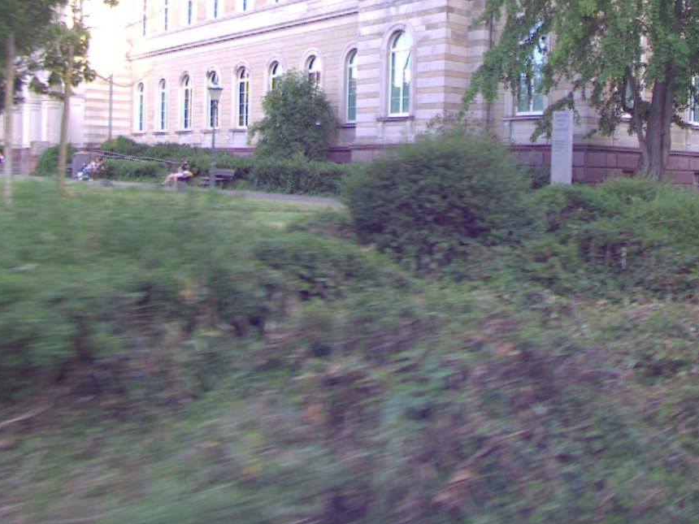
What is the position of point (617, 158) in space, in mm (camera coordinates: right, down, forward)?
(9439, -3509, 27728)

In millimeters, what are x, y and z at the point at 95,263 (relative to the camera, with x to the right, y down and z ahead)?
(-1342, 4, 4382)

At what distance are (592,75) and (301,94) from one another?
1627cm

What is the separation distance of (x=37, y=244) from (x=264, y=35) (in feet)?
128

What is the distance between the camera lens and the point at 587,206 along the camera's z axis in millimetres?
9536

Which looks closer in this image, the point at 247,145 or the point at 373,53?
the point at 373,53

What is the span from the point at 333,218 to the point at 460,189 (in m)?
1.31

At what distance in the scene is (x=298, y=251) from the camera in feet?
21.0

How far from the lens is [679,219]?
29.2ft

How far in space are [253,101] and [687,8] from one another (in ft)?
84.3

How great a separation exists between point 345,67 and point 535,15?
17.1 m

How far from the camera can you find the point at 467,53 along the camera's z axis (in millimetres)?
29922

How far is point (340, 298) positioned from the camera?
648 cm

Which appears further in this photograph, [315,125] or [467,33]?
[315,125]

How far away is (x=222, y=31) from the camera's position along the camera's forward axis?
4539 centimetres

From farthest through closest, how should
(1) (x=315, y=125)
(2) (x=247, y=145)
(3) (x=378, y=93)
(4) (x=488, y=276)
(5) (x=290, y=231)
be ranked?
(2) (x=247, y=145) → (1) (x=315, y=125) → (3) (x=378, y=93) → (4) (x=488, y=276) → (5) (x=290, y=231)

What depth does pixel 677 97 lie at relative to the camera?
67.9ft

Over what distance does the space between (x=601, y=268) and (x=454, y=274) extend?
168cm

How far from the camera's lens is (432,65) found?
1172 inches

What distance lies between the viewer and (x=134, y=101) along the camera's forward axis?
2165 inches

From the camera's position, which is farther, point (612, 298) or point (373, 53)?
point (373, 53)

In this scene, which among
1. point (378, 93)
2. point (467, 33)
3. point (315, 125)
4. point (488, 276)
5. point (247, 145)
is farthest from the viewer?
point (247, 145)

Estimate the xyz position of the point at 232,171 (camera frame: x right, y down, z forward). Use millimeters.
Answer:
(-4783, -3583, 33400)
